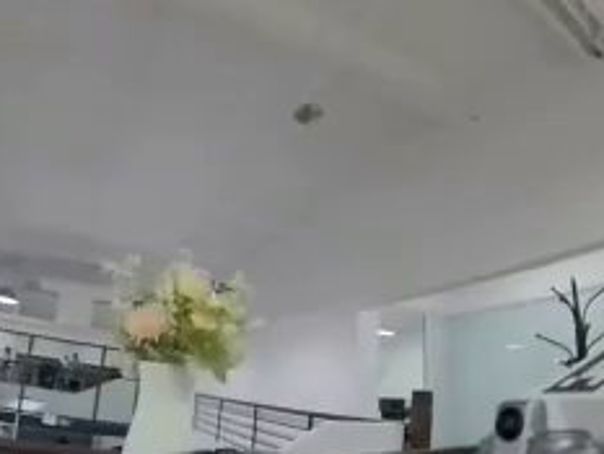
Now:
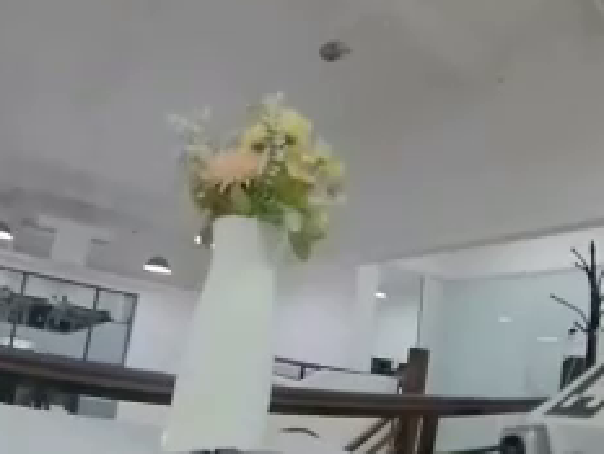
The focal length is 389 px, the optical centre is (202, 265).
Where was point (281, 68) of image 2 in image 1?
[262, 129]
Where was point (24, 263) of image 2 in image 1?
[30, 326]
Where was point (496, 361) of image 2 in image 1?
[504, 393]
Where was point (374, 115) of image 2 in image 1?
[357, 164]
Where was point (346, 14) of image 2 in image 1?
[315, 74]
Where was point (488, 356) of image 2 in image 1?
[496, 388]
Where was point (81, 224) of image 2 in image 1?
[83, 286]
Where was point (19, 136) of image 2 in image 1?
[18, 206]
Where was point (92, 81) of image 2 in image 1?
[83, 153]
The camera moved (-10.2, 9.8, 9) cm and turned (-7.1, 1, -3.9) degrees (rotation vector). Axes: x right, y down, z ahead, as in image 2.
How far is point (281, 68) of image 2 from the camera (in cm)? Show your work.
Same point in image 1: (262, 129)
Lens distortion: too large to triangulate
Estimated depth ≈ 311.6 cm
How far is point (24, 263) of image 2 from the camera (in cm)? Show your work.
Same point in image 1: (30, 326)
Lens distortion: too large to triangulate
Estimated depth ≈ 670.8 cm
